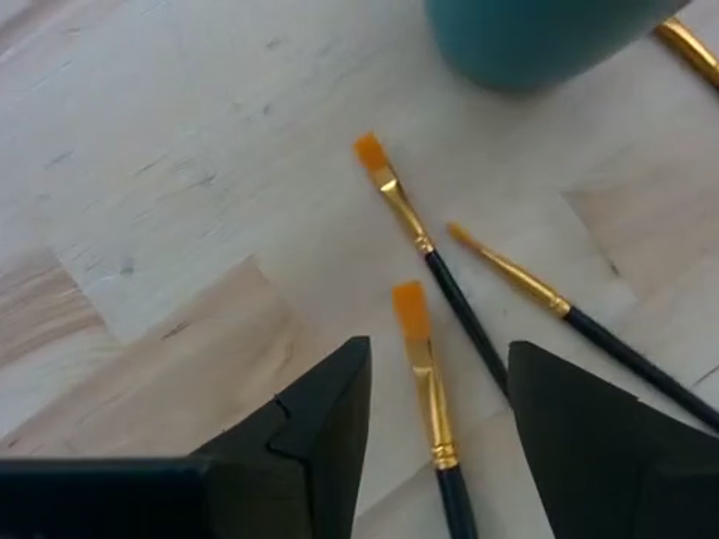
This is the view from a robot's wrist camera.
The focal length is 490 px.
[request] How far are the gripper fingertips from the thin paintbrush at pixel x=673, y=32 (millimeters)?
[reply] 137 millimeters.
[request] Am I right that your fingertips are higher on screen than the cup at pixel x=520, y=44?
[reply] No.
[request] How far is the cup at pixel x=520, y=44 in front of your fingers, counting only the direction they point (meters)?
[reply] 0.035 meters.
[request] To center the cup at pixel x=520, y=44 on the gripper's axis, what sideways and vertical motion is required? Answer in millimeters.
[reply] 20 millimeters right and 68 millimeters up.
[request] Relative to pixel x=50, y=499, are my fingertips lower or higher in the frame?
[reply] Higher.
